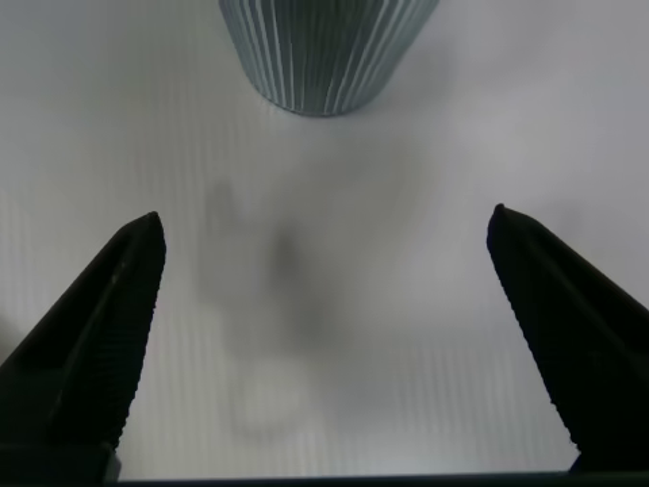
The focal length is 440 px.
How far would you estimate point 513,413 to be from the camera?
0.599ft

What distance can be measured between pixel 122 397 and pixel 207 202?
0.343 ft

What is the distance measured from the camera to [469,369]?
0.18m

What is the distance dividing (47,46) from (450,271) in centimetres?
19.4

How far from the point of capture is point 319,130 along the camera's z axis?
0.602ft

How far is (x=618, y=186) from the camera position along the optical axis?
7.63 inches

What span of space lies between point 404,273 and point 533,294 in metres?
0.08

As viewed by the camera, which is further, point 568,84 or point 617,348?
point 568,84

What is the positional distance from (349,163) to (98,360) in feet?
0.43

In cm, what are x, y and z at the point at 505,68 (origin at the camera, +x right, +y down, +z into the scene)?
(7.7, -7.5, 19.3)

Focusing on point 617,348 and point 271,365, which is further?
point 271,365

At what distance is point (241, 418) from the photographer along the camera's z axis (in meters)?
0.17

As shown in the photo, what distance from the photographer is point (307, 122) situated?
0.18 meters

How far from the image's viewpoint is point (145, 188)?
0.18 m

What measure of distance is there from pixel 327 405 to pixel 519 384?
0.08m

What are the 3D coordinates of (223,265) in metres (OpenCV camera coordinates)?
(-0.041, 0.009, 0.176)

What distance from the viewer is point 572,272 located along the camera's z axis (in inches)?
3.82

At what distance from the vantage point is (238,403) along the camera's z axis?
173 millimetres

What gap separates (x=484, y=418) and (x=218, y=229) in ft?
0.43

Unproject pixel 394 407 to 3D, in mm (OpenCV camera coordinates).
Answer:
(28, 66, 178)

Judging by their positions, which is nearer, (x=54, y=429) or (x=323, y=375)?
(x=54, y=429)
